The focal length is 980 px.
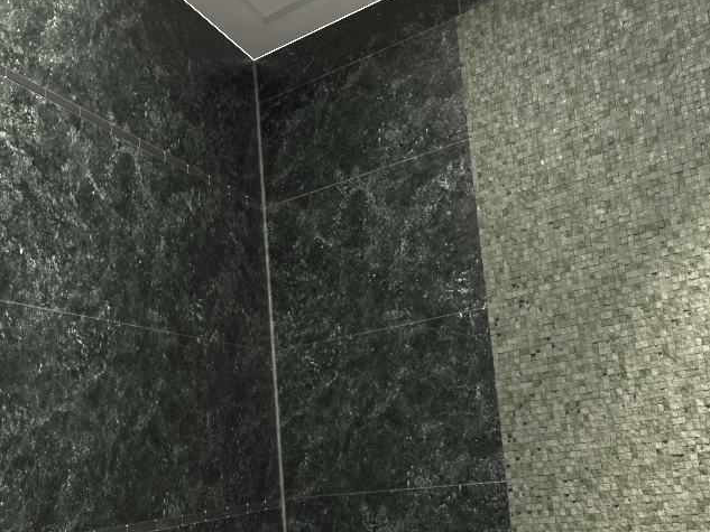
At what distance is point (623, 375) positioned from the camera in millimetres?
2724

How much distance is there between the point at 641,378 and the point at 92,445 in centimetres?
147

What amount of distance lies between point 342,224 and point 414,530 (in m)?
1.11

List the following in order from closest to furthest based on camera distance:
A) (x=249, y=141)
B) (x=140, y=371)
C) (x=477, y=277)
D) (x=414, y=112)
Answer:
(x=140, y=371) < (x=477, y=277) < (x=414, y=112) < (x=249, y=141)

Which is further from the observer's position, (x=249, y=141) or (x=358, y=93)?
(x=249, y=141)

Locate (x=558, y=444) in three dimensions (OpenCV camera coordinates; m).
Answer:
(0.60, 0.53, 2.86)

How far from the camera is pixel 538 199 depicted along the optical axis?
118 inches

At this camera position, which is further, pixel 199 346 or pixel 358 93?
pixel 358 93

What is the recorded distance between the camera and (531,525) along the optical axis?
9.52 feet

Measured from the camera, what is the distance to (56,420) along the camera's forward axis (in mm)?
2519

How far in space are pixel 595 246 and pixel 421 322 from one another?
2.34 ft

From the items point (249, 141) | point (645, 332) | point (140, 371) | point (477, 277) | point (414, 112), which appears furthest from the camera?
point (249, 141)

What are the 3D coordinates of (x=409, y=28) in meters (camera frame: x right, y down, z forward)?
(0.20, -0.83, 3.45)

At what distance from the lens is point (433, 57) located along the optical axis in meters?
3.35

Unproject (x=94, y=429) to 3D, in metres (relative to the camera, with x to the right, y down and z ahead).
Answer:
(-0.66, 0.42, 2.66)

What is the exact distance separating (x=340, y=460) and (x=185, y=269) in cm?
87

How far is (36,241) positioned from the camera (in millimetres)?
2549

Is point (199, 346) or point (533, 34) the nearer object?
point (533, 34)

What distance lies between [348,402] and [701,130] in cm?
158

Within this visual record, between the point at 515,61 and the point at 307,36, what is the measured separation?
1017 millimetres

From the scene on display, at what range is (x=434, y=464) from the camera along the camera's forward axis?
3195mm

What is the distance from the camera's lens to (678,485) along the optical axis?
2.57 metres

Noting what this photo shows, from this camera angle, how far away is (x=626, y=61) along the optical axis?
281cm
